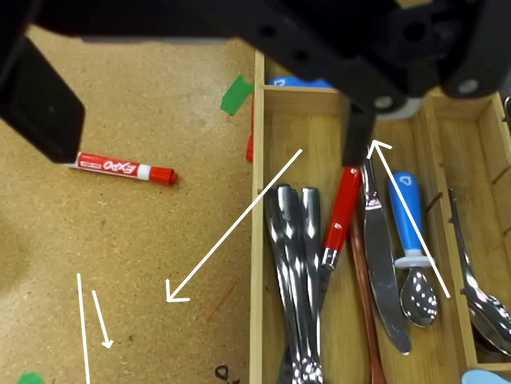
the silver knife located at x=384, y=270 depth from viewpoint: 357 mm
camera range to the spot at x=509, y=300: 358 mm
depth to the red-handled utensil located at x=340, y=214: 374 mm
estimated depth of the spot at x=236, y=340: 463 mm
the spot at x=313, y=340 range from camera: 328 mm
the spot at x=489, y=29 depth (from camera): 87 mm
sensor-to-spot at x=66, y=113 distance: 157 mm
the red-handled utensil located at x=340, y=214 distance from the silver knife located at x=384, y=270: 55 mm
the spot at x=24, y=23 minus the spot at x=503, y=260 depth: -290 mm
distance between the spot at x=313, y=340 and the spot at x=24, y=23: 288 mm
